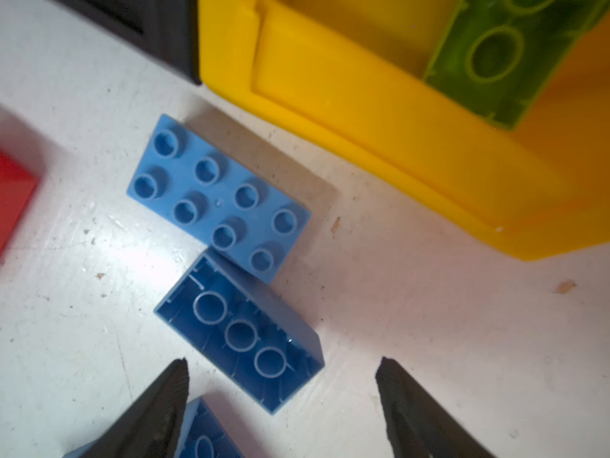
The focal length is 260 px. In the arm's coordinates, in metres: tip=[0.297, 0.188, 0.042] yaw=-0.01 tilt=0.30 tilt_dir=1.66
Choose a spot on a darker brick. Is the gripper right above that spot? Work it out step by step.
Darker brick: pixel (241, 337)
Going straight down, the gripper lands at: (282, 355)
Gap right in the image ≈ -0.017 m
Gap up in the image ≈ 0.005 m
Image right, in the arm's axes = (cos(yaw), sin(yaw)) = (cos(-0.01), sin(-0.01)) = (1.000, -0.010)
Image up, in the arm's axes = (-sin(yaw), cos(yaw)) = (0.010, 1.000)
Move = gap right × image right + gap up × image up = -0.017 × (1.000, -0.010) + 0.005 × (0.010, 1.000) = (-0.017, 0.005) m
Target = tip + move = (0.297, 0.188) + (-0.017, 0.005) = (0.280, 0.193) m
Distance to move = √((-0.017)² + 0.005²) = 0.018 m
Lined up (within 0.02 m)? 0.018 < 0.02, so yes
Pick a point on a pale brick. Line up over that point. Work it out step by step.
Pale brick: pixel (219, 199)
Going straight down, the gripper lands at: (282, 355)
Gap right in the image ≈ -0.024 m
Gap up in the image ≈ 0.060 m
Image right, in the arm's axes = (cos(yaw), sin(yaw)) = (cos(-0.01), sin(-0.01)) = (1.000, -0.010)
Image up, in the arm's axes = (-sin(yaw), cos(yaw)) = (0.010, 1.000)
Move = gap right × image right + gap up × image up = -0.024 × (1.000, -0.010) + 0.060 × (0.010, 1.000) = (-0.023, 0.060) m
Target = tip + move = (0.297, 0.188) + (-0.023, 0.060) = (0.274, 0.248) m
Distance to move = √((-0.023)² + 0.060²) = 0.064 m
Lined up already (within 0.02 m)? 0.064 ≥ 0.02, so no
